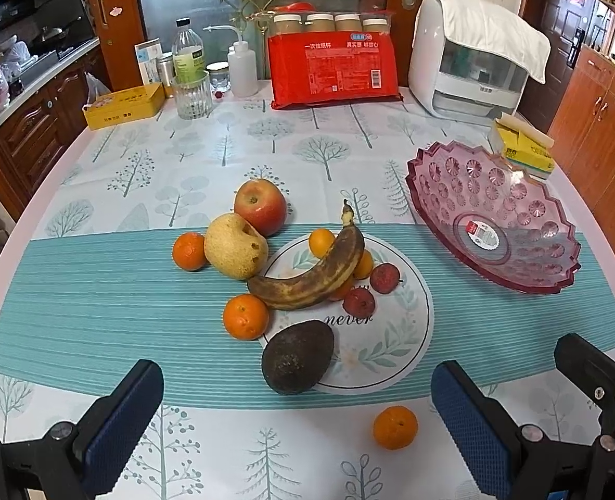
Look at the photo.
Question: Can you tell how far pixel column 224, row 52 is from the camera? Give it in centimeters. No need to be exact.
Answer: 63 centimeters, roughly.

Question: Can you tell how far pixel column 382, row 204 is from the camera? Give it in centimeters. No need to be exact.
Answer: 45 centimeters, roughly.

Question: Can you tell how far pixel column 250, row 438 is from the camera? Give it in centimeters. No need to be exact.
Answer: 25 centimeters, roughly.

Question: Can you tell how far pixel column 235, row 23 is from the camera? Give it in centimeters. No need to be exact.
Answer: 63 centimeters, roughly.

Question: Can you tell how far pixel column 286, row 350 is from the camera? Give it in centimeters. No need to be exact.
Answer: 26 centimeters, roughly.

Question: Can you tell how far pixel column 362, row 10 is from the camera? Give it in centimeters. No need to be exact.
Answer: 63 centimeters, roughly.

